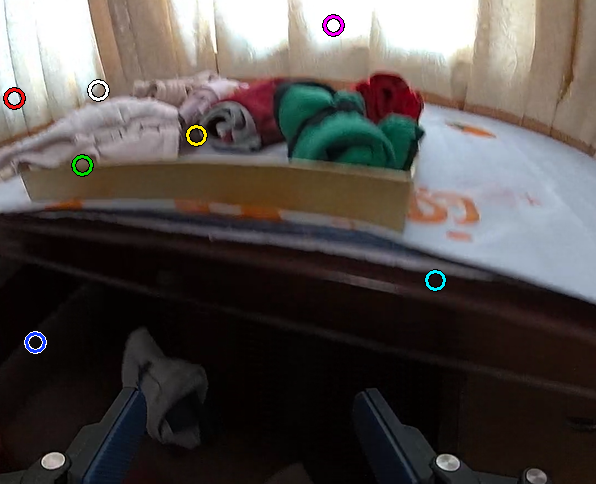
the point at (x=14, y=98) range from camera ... 29.5 inches.
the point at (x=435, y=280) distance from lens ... 5.3 inches.
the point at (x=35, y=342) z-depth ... 11.2 inches.
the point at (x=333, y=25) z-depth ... 22.6 inches.
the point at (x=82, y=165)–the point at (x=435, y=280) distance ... 8.4 inches.
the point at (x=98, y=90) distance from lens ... 28.7 inches.
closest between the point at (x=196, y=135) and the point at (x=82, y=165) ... The point at (x=82, y=165).
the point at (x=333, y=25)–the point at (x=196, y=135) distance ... 18.8 inches.
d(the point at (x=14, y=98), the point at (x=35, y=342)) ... 38.5 inches.
